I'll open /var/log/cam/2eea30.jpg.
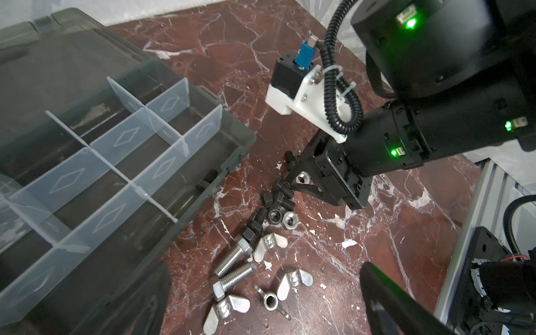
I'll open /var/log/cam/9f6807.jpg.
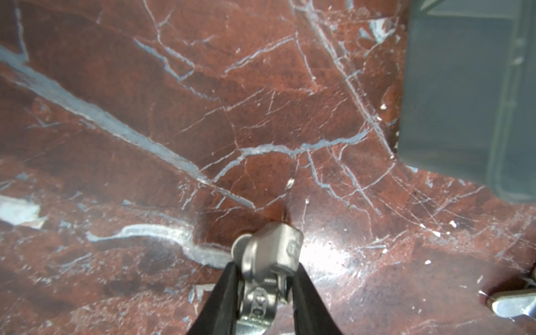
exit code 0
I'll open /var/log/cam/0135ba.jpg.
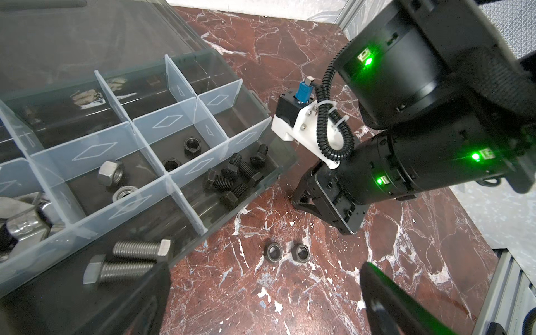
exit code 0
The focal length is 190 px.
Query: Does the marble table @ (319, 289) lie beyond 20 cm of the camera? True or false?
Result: true
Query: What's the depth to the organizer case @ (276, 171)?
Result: approx. 23.3 cm
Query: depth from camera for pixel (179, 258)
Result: approx. 16.2 cm
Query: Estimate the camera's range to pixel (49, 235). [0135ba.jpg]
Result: approx. 15.2 cm
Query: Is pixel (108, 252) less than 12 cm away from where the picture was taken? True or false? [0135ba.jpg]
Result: false
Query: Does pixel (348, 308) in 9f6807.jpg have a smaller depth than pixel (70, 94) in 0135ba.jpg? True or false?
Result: true
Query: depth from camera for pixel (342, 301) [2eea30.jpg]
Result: approx. 25.7 cm
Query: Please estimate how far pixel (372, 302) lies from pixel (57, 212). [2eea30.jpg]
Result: approx. 31.9 cm
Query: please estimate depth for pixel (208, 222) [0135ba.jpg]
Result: approx. 22.6 cm
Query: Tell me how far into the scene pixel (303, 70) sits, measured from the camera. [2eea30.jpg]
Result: approx. 16.8 cm
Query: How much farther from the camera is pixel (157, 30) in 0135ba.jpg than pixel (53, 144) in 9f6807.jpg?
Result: 22.7 cm
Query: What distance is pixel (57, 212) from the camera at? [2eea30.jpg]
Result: approx. 21.8 cm
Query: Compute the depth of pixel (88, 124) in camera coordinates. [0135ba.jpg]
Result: approx. 21.7 cm
